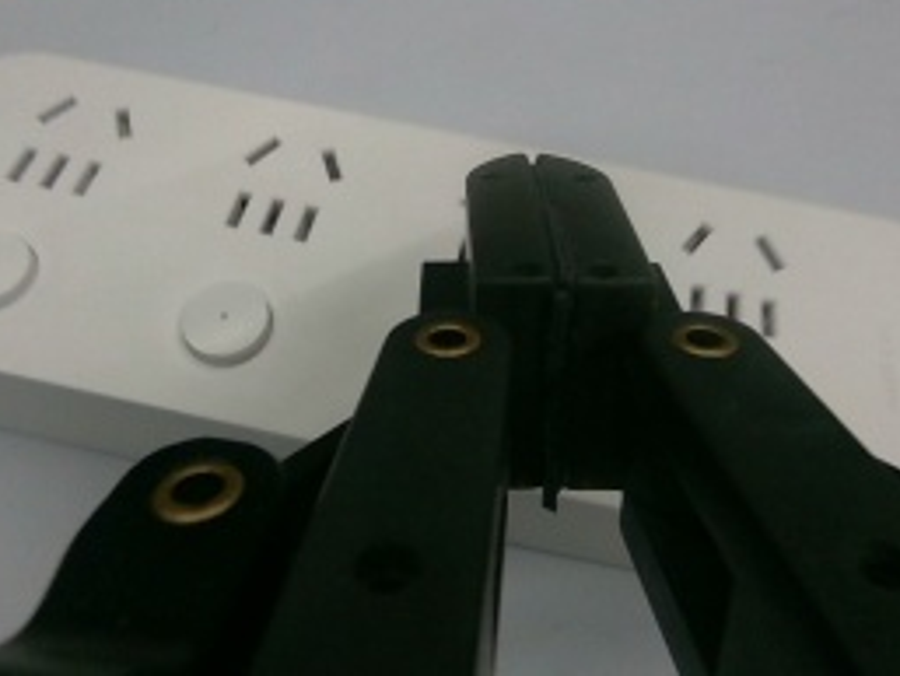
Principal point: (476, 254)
With the camera at the origin and axes x right, y down, z forward, what are the coordinates of the round switch button in cm? -> -4.1, 1.1, 12.4
Taking the camera as the origin, where is the white rectangular plastic power strip? Express it as x, y, z in cm along x right, y down, z forward. -> -7.0, -0.8, 13.6
